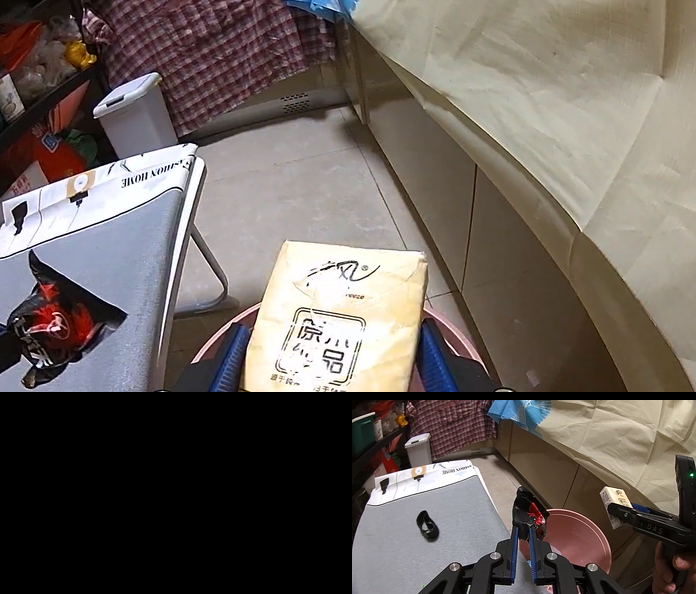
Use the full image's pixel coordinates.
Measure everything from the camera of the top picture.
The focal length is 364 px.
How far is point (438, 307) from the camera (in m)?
0.620
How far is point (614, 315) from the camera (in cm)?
10.4
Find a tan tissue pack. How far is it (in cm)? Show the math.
Pixel: (338, 357)
Endpoints: (250, 334), (414, 369)
Span in the image = sqrt((414 - 250)**2 + (369 - 334)**2) = 168 px
True span ~ 5.0 cm
Depth = focal length * true span / span in the image = 364 * 5.0 / 168 = 10.8 cm
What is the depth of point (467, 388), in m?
0.081
